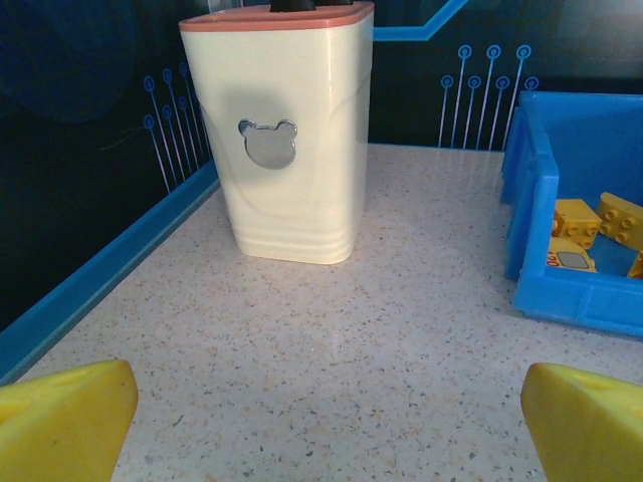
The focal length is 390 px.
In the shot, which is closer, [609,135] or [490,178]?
[609,135]

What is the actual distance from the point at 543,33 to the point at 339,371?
499mm

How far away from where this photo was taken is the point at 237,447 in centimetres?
22.9

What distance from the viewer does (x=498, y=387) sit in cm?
25.2

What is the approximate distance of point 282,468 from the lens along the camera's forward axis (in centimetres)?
21.8

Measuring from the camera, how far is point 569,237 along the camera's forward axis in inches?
13.71

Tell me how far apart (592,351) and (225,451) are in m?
0.253

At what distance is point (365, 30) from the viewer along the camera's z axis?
0.287 meters

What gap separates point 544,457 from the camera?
8.5cm

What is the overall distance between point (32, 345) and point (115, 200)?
17.8cm

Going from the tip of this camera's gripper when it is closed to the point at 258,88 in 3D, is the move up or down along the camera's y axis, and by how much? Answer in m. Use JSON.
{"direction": "up", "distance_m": 0.142}

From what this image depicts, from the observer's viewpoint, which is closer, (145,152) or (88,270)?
(88,270)

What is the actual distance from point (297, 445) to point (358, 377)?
6.0cm

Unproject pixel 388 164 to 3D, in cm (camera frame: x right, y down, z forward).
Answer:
(9.2, -10.5, 53.8)

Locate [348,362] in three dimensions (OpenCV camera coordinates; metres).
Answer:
(0.019, 0.086, 0.275)

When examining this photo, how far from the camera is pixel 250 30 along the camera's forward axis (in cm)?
25.5

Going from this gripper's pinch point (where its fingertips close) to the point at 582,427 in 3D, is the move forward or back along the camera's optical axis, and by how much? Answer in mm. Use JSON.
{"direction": "back", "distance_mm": 21}

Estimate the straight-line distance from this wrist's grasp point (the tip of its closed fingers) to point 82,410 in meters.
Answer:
0.051

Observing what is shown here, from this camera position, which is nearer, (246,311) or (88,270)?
(246,311)

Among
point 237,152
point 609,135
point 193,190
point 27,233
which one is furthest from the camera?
point 193,190

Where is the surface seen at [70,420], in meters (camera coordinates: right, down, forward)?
(-0.047, 0.034, 0.072)

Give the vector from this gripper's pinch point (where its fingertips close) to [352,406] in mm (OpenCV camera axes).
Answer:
(18, 71, 154)

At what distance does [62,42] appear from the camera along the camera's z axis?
350 millimetres

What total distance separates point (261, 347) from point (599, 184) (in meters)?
0.378

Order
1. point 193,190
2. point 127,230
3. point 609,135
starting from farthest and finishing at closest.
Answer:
1. point 193,190
2. point 127,230
3. point 609,135

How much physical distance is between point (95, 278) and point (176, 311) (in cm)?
12.4

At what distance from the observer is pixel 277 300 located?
33.0cm
